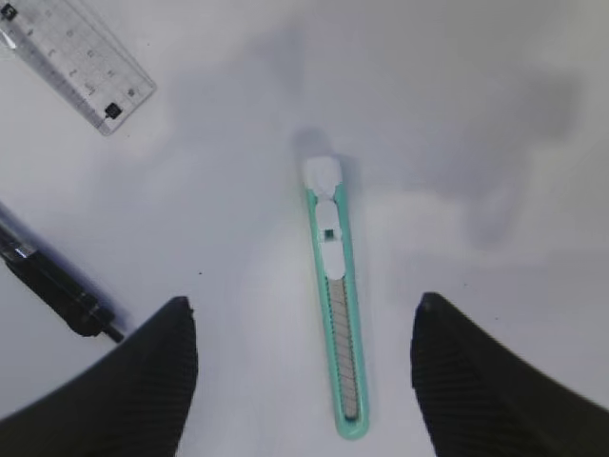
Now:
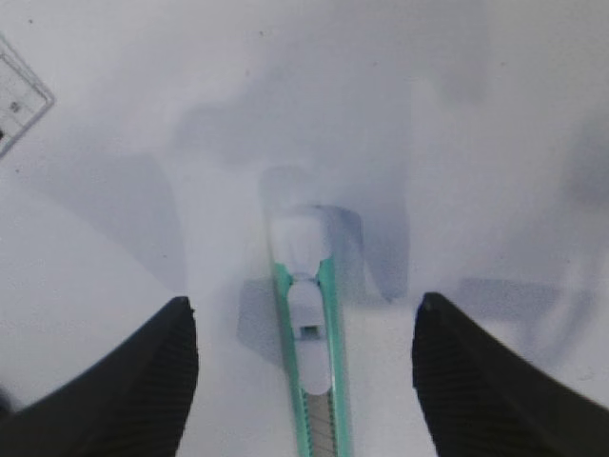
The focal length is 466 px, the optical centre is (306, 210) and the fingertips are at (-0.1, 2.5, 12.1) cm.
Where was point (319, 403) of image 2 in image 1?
[336, 285]
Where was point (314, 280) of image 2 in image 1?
[332, 199]
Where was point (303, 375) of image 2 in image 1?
[325, 266]
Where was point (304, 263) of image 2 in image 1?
[325, 187]
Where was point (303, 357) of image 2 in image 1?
[325, 253]
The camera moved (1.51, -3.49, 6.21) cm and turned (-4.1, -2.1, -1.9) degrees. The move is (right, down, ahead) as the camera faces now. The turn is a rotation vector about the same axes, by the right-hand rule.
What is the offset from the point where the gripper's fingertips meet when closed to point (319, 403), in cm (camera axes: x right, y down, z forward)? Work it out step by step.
Match in image 1: (336, 285)
Lens distortion: small
With the camera's turn undone = (336, 285) rotated by (4.1, 2.1, 1.9) degrees = (351, 253)
Parallax in y = 253 - 403 = -150 px
Pixels from centre = 253 - 210 = 43 px
Depth = (focal length · move down - pixels from centre · move ahead) / parallax = (466 · (-3.49) - 43 · 6.21) / (-150) = (-1626.34 - 267.03) / (-150) = -1893.37 / (-150) = 12.6 cm
Right of the camera = (x - centre x) · depth / focal length = (319 - 306) · 12.6 / 466 = 0.4 cm
Down from the camera = (y - centre y) · depth / focal length = (403 - 210) · 12.6 / 466 = 5.2 cm
Offset = (right, down, depth) - fingertips = (0.4, 5.2, 12.6) - (-0.1, 2.5, 12.1) = (0.5, 2.7, 0.5) cm
Between the fingers? no
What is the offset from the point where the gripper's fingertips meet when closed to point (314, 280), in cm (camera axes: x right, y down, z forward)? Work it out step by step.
Match in image 1: (332, 199)
Lens distortion: small
With the camera's turn undone = (332, 199) rotated by (4.1, 2.1, 1.9) degrees = (350, 167)
Parallax in y = 167 - 280 = -113 px
Pixels from centre = 167 - 210 = -43 px
Depth = (focal length · move down - pixels from centre · move ahead) / parallax = (466 · (-3.49) - (-43) · 6.21) / (-113) = (-1626.34 - (-267.03)) / (-113) = -1359.31 / (-113) = 12.0 cm
Right of the camera = (x - centre x) · depth / focal length = (314 - 306) · 12.0 / 466 = 0.2 cm
Down from the camera = (y - centre y) · depth / focal length = (280 - 210) · 12.0 / 466 = 1.8 cm
Offset = (right, down, depth) - fingertips = (0.2, 1.8, 12.0) - (-0.1, 2.5, 12.1) = (0.3, -0.7, -0.1) cm
Between the fingers? yes
